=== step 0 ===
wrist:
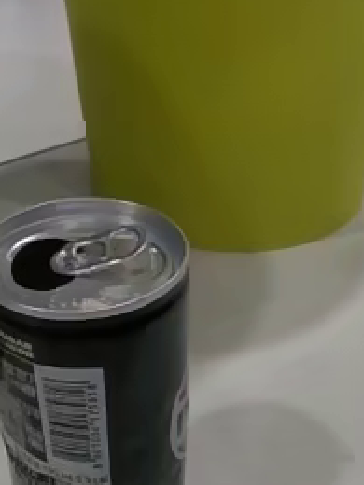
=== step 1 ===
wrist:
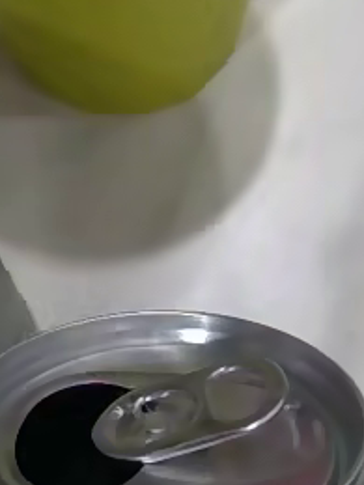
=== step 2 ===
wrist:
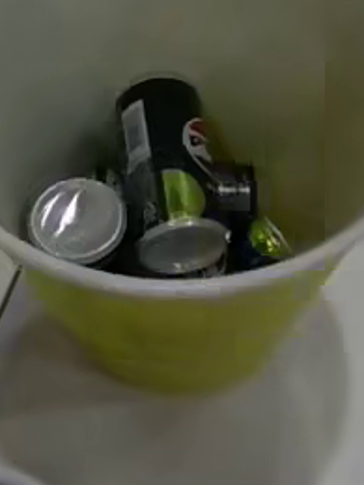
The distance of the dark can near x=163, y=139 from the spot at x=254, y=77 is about 6.6 cm.
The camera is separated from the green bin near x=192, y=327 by 28.7 cm.
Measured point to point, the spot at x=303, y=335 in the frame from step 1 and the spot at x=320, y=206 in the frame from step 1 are 8.0 cm apart.
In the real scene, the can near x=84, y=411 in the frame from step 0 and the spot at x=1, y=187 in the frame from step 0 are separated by 28.1 cm, point to point.
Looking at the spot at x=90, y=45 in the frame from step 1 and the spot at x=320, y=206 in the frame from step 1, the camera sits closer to the spot at x=90, y=45 in the frame from step 1.
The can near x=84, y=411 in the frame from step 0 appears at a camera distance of 17.2 cm.
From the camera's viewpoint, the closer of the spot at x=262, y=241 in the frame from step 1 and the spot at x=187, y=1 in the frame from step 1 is the spot at x=187, y=1 in the frame from step 1.
